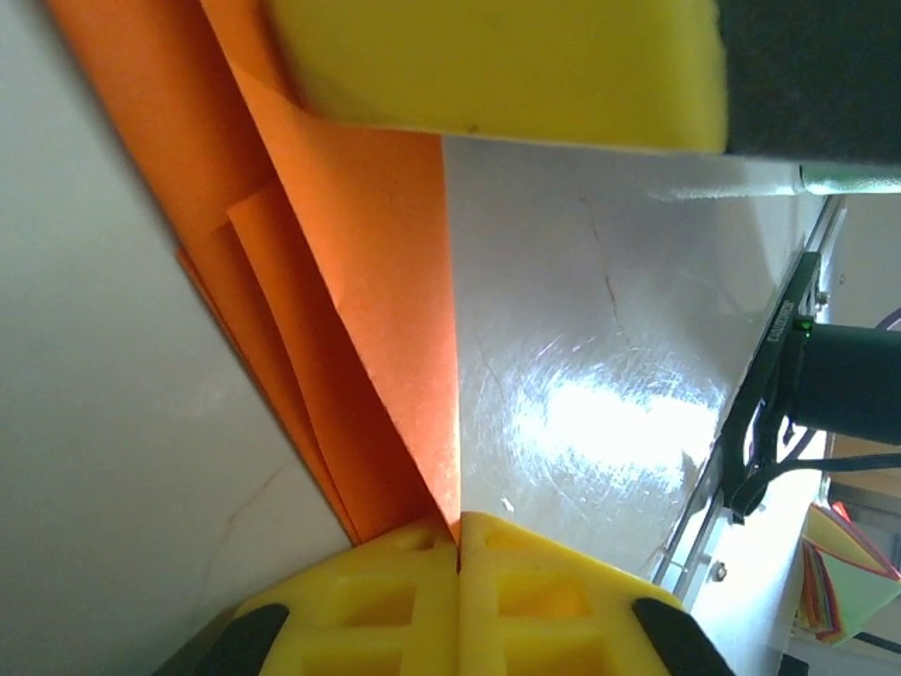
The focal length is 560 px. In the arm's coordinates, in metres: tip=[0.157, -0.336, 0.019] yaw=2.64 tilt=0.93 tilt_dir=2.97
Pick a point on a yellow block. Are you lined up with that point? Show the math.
Yellow block: at (565, 71)
Where the gripper would land if lowered straight down: (433, 531)
Gap right in the picture ≈ -0.025 m, ignoring height (the point only appears right of the landing spot because of the viewpoint)
Gap up in the picture ≈ 0.064 m
Picture right, in the arm's axes = (cos(yaw), sin(yaw)) = (cos(2.64), sin(2.64)) = (-0.877, 0.481)
Picture up, in the arm's axes = (-sin(yaw), cos(yaw)) = (-0.481, -0.877)
Move = gap right × picture right + gap up × picture up = -0.025 × (-0.877, 0.481) + 0.064 × (-0.481, -0.877) = (-0.009, -0.068) m
New position = tip + move = (0.157, -0.336) + (-0.009, -0.068) = (0.148, -0.404) m
Length of the move = √((-0.009)² + (-0.068)²) = 0.069 m
Lined up (within 0.02 m)? 0.069 ≥ 0.02, so no
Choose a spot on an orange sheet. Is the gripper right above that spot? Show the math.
Orange sheet: at (363, 190)
Where the gripper would land if lowered straight down: (433, 531)
Gap right in the picture ≈ -0.020 m
Gap up in the picture ≈ 0.057 m
Picture right, in the arm's axes = (cos(yaw), sin(yaw)) = (cos(2.64), sin(2.64)) = (-0.877, 0.481)
Picture up, in the arm's axes = (-sin(yaw), cos(yaw)) = (-0.481, -0.877)
Move = gap right × picture right + gap up × picture up = -0.020 × (-0.877, 0.481) + 0.057 × (-0.481, -0.877) = (-0.010, -0.060) m
New position = tip + move = (0.157, -0.336) + (-0.010, -0.060) = (0.147, -0.396) m
Length of the move = √((-0.010)² + (-0.060)²) = 0.061 m
Lined up (within 0.02 m)? 0.061 ≥ 0.02, so no
